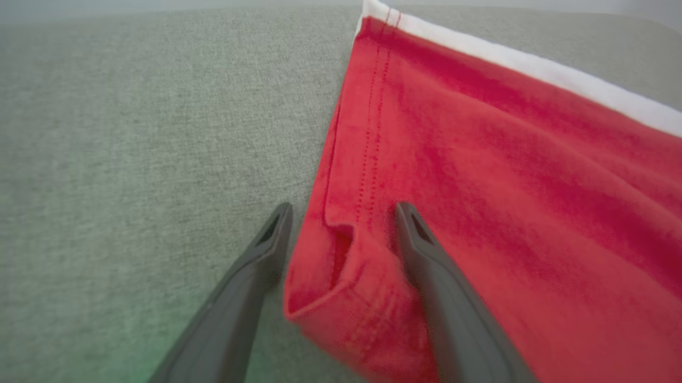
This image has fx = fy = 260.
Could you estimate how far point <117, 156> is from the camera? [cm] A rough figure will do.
10cm, roughly.

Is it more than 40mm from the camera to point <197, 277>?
yes

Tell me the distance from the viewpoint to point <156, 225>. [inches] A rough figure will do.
Maybe 4in.

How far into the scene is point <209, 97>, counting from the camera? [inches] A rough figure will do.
Around 5in.

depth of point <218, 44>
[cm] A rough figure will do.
Estimated at 13cm.

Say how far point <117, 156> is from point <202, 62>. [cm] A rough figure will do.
approx 6cm

